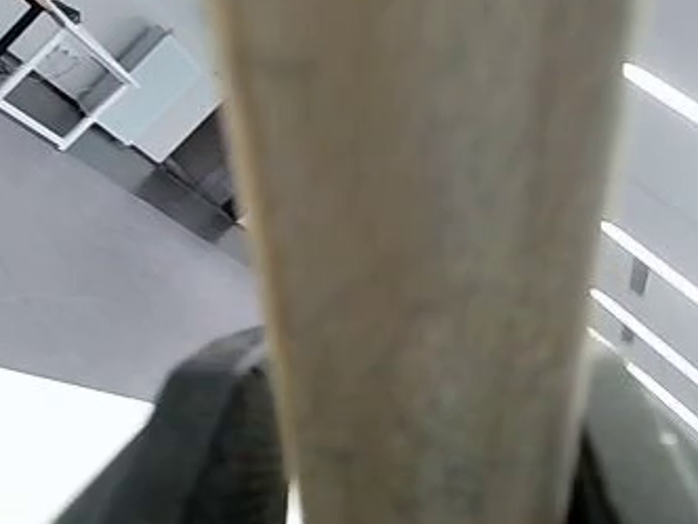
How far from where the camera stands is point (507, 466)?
0.06m

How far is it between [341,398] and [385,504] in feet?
0.04

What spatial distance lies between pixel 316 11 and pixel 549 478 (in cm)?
4.3

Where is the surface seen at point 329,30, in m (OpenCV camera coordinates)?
(-0.001, -0.015, 0.043)

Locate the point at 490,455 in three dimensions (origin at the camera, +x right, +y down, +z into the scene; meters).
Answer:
(0.013, 0.017, 0.055)

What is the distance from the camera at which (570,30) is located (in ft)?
0.14

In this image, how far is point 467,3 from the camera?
4.2 centimetres

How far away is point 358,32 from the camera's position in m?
0.04

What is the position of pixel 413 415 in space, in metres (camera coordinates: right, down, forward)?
(0.006, 0.013, 0.055)

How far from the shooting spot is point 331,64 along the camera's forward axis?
44 millimetres

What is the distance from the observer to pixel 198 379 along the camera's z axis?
6.9cm

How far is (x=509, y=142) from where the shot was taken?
4.6 cm

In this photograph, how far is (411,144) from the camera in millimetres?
47

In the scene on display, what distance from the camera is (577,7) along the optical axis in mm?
43
